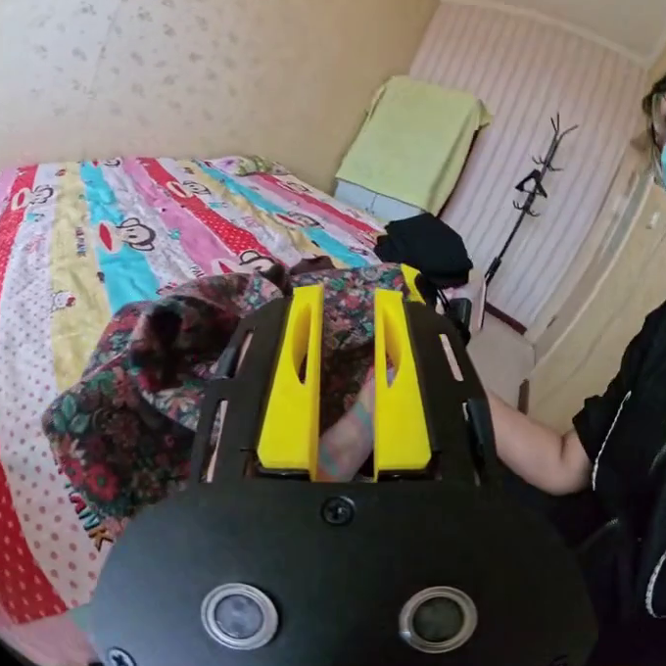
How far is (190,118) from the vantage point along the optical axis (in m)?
1.191

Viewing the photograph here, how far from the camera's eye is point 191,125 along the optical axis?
1230mm

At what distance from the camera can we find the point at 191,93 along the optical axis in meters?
1.081

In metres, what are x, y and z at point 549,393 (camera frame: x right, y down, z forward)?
(1.261, 0.396, 1.314)

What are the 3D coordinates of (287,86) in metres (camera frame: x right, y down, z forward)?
(-0.354, -1.701, 1.437)

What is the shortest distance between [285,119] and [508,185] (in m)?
2.084

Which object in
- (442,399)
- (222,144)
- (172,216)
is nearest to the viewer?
(442,399)

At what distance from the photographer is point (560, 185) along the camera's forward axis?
5.736 feet

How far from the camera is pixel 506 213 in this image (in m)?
2.154

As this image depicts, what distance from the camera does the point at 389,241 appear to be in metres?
1.014

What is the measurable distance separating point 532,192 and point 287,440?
2.616 metres

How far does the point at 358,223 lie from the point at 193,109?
1229 mm

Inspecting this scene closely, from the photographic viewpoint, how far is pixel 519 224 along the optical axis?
6.633 ft

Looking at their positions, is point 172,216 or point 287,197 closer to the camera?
point 172,216

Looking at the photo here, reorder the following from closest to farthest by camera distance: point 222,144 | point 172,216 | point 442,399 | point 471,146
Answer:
point 442,399 < point 172,216 < point 222,144 < point 471,146

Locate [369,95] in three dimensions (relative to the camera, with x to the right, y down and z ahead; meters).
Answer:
(0.317, -2.191, 1.954)

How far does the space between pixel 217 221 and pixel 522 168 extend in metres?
2.656

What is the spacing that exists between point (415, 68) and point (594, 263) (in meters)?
2.656

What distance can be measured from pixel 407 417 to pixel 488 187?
9.525 feet

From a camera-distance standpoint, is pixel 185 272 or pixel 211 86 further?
pixel 211 86

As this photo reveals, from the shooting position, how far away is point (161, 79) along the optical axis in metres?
0.905

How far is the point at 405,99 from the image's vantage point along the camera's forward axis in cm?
188.4

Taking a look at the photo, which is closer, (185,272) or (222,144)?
(185,272)
